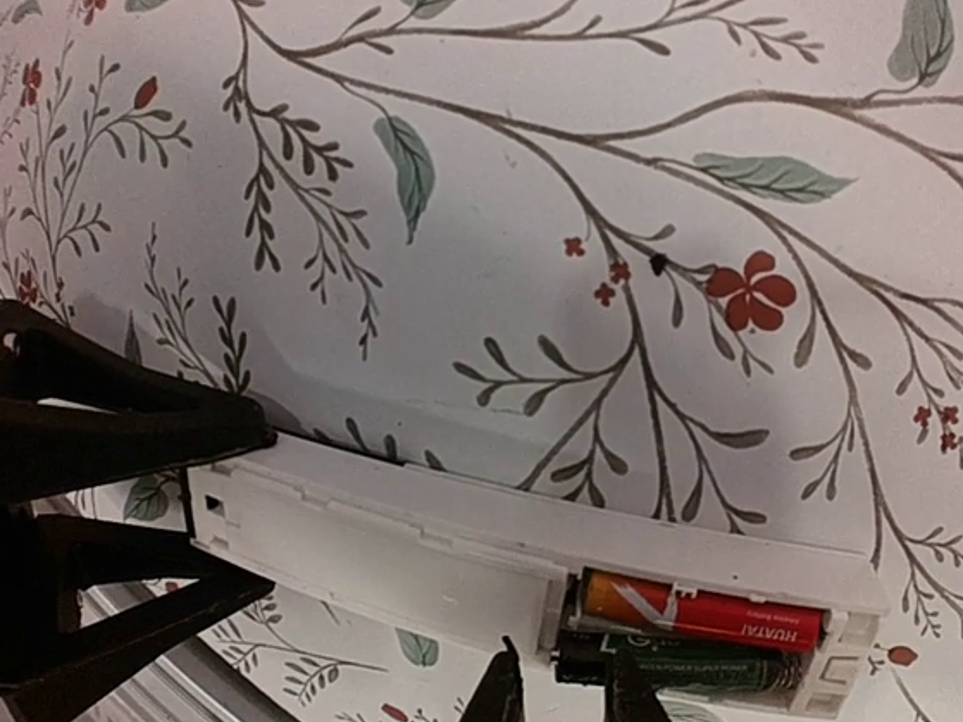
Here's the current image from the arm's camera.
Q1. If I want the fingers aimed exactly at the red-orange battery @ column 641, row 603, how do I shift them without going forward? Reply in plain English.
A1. Needs 14 mm to the right and 10 mm up to point at the red-orange battery.

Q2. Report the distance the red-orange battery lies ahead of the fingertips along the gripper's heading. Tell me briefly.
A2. The red-orange battery: 7 mm.

